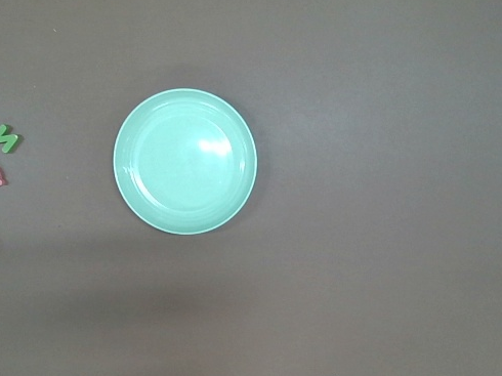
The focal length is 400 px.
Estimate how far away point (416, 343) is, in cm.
61.2
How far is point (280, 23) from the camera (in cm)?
53.7
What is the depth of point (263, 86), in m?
0.552
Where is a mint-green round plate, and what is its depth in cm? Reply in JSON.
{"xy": [185, 156], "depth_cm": 56.5}
